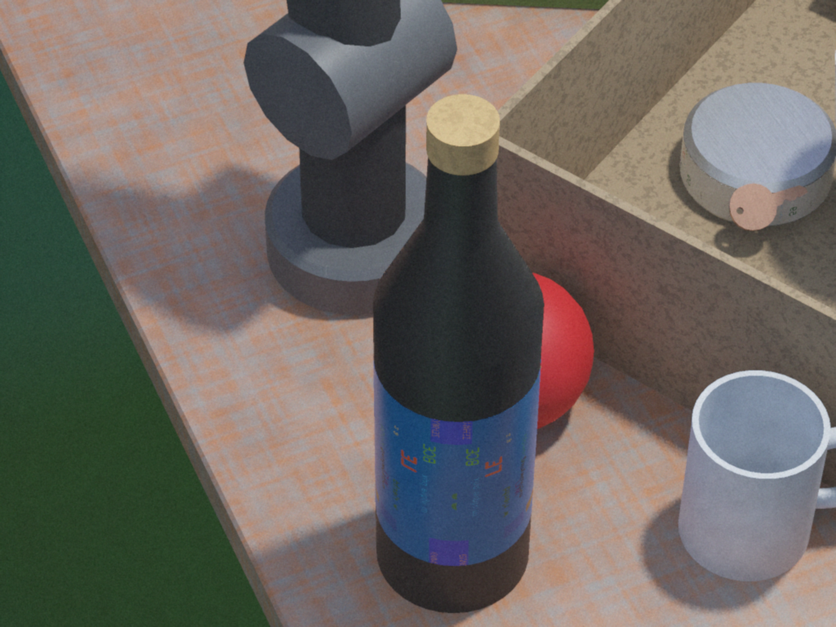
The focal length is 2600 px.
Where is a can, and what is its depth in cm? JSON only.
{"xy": [758, 148], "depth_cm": 142.1}
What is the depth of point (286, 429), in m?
1.340
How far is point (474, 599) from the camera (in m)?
1.260
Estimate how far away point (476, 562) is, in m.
1.237
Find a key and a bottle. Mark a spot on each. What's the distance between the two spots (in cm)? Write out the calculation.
Key: at (759, 204), depth ≈ 140.0 cm
Bottle: at (456, 381), depth ≈ 113.2 cm
Offset across the image ≈ 18.9 cm
Depth offset = 140.0 - 113.2 = 26.8 cm
Distance = √(offset across the image² + depth offset²) = √(18.9² + 26.8²) = 32.8 cm
